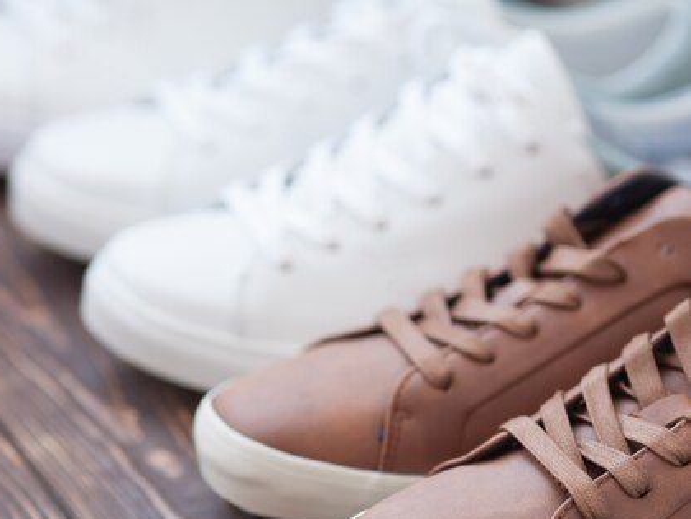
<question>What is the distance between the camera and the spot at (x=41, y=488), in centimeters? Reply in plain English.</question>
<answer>The spot at (x=41, y=488) lies at roughly 90.0 centimeters from the camera.</answer>
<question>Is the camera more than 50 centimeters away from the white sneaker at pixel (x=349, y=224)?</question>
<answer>Yep</answer>
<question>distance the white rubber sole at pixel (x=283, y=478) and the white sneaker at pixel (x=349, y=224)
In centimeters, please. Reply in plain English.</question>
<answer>The distance separating the white rubber sole at pixel (x=283, y=478) and the white sneaker at pixel (x=349, y=224) is roughly 13.2 centimeters.</answer>
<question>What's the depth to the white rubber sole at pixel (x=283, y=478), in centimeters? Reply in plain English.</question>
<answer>Looking through the camera, the white rubber sole at pixel (x=283, y=478) is about 84.3 centimeters away.</answer>
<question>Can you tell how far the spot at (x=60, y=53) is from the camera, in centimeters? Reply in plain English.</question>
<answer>Along the camera's viewing axis, the spot at (x=60, y=53) is 113.6 centimeters out.</answer>
